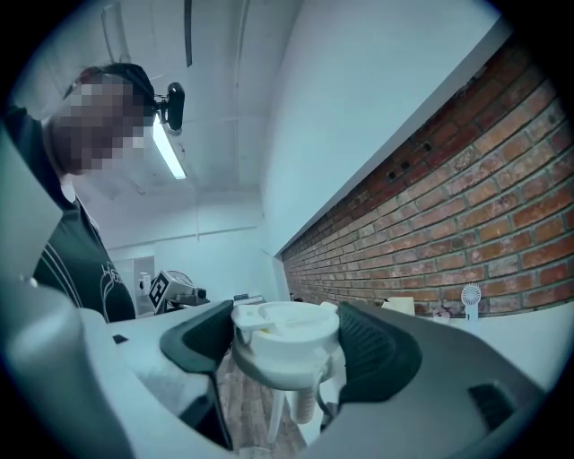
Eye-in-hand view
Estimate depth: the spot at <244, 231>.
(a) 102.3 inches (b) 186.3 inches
a
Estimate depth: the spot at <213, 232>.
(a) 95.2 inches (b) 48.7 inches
a
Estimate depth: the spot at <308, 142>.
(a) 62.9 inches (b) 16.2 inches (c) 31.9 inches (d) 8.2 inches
c
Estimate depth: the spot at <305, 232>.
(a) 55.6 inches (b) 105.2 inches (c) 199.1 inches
a
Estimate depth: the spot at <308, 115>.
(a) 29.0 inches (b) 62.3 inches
a
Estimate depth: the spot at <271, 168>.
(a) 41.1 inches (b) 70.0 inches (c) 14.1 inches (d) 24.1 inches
b
